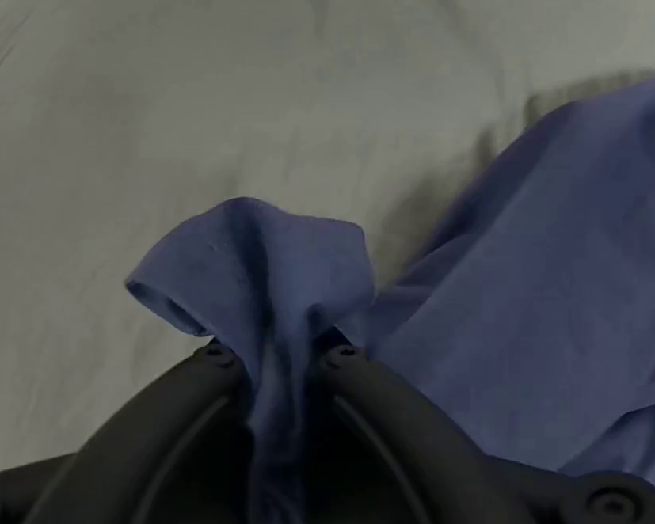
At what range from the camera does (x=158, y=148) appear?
0.178m

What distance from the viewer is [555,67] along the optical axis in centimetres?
23.2

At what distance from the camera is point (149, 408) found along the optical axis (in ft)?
0.255

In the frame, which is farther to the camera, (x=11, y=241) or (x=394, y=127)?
(x=394, y=127)

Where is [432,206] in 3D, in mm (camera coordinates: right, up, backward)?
(46, 23, -193)

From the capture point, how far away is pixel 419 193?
0.634 feet

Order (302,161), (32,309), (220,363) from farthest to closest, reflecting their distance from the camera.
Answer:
1. (302,161)
2. (32,309)
3. (220,363)

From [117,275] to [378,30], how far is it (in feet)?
0.578

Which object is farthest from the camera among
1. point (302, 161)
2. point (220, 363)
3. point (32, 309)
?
point (302, 161)

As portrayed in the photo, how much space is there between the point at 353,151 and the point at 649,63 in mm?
250

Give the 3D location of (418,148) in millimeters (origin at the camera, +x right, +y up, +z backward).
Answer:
(42, 50, -199)

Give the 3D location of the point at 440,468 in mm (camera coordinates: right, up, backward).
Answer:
(17, -33, -66)

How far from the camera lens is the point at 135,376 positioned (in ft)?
0.512

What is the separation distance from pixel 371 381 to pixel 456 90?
175 mm

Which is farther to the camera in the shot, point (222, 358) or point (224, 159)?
point (224, 159)

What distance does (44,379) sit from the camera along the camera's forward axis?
0.487 ft

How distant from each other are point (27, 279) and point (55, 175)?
0.047 metres

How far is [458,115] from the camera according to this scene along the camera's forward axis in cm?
20.8

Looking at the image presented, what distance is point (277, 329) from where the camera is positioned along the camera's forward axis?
0.351ft

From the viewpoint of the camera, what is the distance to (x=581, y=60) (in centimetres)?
23.9

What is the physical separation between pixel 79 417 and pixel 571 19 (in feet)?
1.161

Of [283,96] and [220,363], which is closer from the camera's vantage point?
[220,363]

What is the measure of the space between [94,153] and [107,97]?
0.030m
